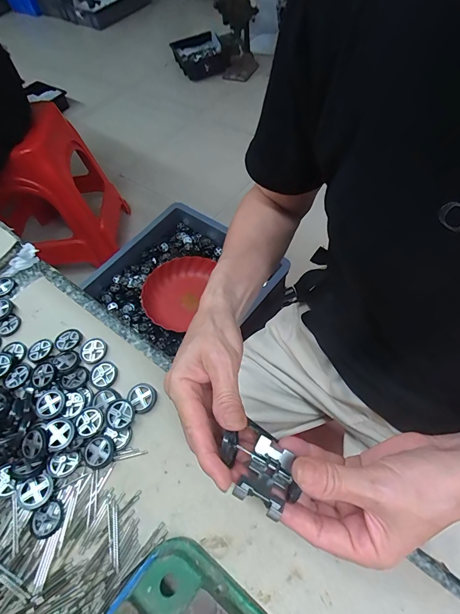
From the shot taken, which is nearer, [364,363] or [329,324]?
[364,363]

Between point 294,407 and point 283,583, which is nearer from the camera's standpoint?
point 283,583

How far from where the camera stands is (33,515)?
0.890 ft

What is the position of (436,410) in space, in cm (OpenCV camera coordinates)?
(18.9, 9.5, 30.5)

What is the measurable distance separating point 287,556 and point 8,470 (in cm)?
24.4

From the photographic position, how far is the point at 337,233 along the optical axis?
0.397m

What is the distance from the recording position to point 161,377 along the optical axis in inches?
12.94

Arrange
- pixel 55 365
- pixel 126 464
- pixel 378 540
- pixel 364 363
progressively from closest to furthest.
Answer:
pixel 378 540 → pixel 126 464 → pixel 55 365 → pixel 364 363

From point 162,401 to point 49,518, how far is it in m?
0.124

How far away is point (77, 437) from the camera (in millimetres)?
299

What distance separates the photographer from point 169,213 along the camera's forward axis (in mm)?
968

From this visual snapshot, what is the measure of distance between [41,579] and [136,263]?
30.14 inches

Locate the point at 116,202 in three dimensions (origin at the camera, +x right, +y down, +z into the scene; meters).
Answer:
(-0.458, -0.422, 1.345)

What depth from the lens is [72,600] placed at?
245mm

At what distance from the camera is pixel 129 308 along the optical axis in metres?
0.877

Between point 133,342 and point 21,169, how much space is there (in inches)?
35.59

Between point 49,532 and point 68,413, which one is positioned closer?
point 49,532

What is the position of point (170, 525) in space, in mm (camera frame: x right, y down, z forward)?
(-47, 174, 266)

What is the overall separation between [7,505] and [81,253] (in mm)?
1117

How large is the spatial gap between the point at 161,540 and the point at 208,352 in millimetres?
152

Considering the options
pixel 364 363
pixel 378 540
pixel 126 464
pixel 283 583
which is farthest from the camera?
pixel 364 363

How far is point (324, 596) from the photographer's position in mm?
233

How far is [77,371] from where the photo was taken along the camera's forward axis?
337 mm
